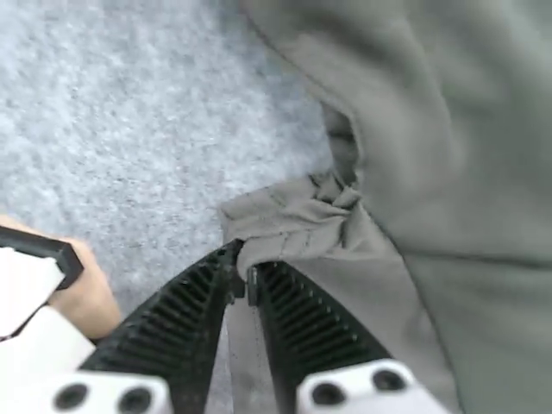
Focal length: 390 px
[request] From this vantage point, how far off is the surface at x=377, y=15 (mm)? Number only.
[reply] 105
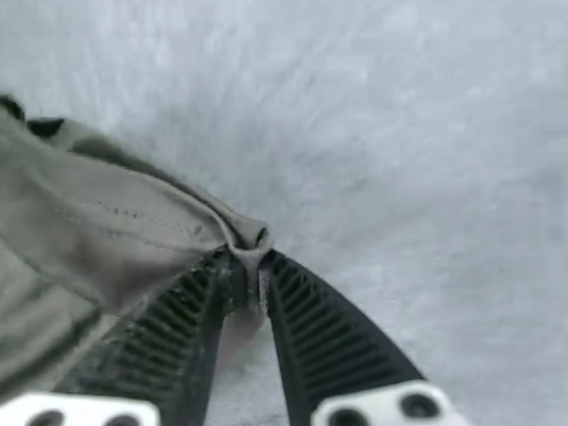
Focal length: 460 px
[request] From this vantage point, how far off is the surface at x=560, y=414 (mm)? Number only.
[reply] 270
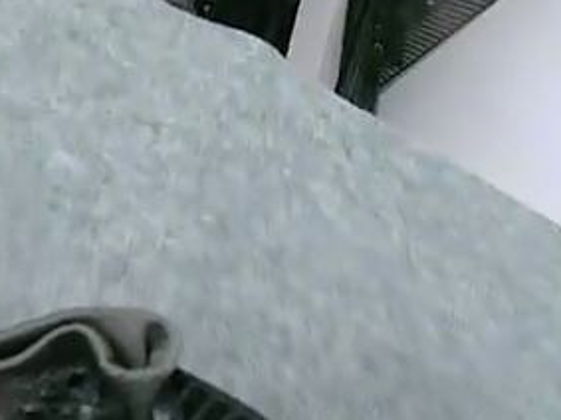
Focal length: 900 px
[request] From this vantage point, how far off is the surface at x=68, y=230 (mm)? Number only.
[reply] 372
